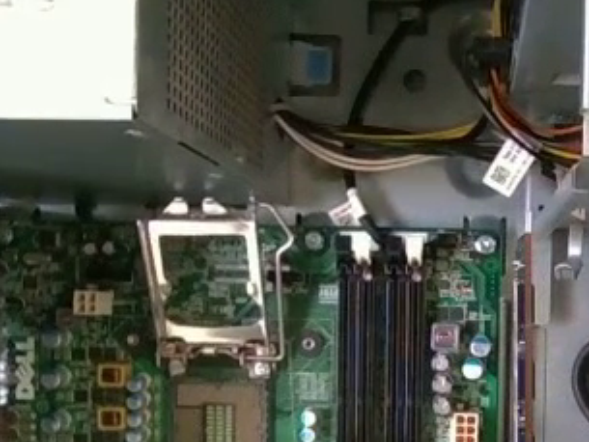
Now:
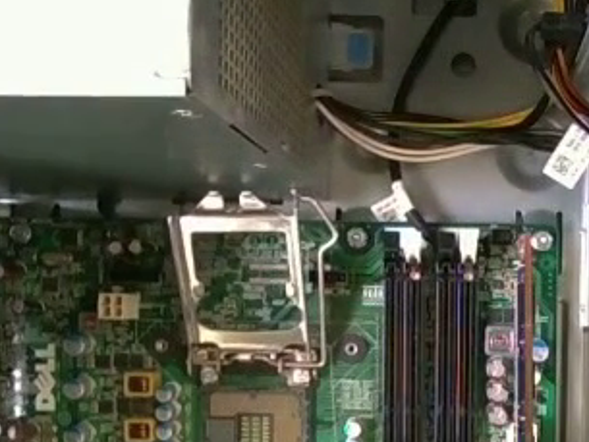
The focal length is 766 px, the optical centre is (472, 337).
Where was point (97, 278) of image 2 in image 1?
[74, 277]
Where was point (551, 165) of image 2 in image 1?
[490, 174]
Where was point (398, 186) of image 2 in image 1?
[353, 193]
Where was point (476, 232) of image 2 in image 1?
[422, 236]
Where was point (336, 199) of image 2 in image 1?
[297, 205]
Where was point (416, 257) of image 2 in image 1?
[366, 259]
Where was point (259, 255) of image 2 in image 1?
[224, 256]
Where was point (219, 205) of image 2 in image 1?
[183, 210]
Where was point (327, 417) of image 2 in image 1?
[285, 407]
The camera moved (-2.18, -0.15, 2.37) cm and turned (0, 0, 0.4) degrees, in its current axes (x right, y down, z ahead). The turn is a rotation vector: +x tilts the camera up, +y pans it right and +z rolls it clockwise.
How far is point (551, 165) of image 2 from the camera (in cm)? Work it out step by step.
Match in image 1: (490, 174)
Lens distortion: small
Without the rotation = (490, 174) rotated by (0, 0, -0.4) degrees = (489, 174)
Disparity in x = 489 − 551 = -62 px
Pixels from centre = 489 − 472 = 17 px
Depth = (focal length × move right − pixels from centre × move ahead) ÷ disparity = (766 × (-2.18) − 17 × 2.37) ÷ (-62) = (-1669.88 − 40.29) ÷ (-62) = -1710.17 ÷ (-62) = 27.6 cm
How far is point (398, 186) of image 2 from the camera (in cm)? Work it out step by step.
Match in image 1: (353, 193)
Lens distortion: small
Without the rotation = (353, 193) rotated by (0, 0, -0.4) degrees = (352, 194)
Disparity in x = 352 − 398 = -46 px
Pixels from centre = 352 − 472 = -120 px
Depth = (focal length × move right − pixels from centre × move ahead) ÷ disparity = (766 × (-2.18) − (-120) × 2.37) ÷ (-46) = (-1669.88 − (-284.4)) ÷ (-46) = -1385.48 ÷ (-46) = 30.1 cm
